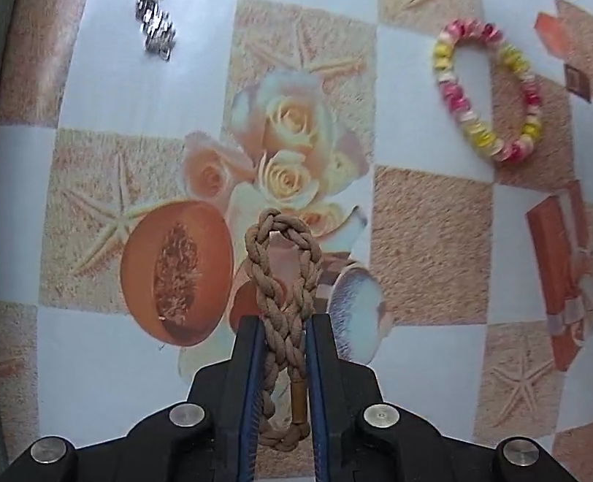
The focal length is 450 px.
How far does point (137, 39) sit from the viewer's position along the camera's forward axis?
158 millimetres

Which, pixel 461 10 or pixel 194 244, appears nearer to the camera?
pixel 194 244

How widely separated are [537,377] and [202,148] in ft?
0.657

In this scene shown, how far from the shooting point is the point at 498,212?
0.659 ft

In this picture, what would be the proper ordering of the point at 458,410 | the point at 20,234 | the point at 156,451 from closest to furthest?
the point at 156,451
the point at 20,234
the point at 458,410

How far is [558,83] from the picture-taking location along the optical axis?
217 mm

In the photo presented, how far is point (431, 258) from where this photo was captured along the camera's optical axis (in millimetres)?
190

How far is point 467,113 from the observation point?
0.615ft

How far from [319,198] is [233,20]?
0.269 feet

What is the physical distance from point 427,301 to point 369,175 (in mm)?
60

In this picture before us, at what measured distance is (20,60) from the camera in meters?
0.144

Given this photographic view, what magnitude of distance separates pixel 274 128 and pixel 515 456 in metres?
0.143

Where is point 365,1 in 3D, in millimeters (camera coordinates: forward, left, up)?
(185, -33, 110)

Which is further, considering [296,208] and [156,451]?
[296,208]

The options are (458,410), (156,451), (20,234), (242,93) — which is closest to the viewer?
(156,451)

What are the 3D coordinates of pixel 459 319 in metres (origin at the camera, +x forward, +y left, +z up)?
(0.193, -0.074, -0.036)

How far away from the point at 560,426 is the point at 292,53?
24.4 cm

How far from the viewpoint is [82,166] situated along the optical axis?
0.498 ft

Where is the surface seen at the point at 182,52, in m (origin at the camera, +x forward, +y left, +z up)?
(0.163, 0.045, 0.074)

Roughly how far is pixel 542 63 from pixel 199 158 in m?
0.197

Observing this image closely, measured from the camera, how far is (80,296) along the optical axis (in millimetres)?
151

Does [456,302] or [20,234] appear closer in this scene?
[20,234]

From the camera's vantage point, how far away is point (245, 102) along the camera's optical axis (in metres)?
0.169
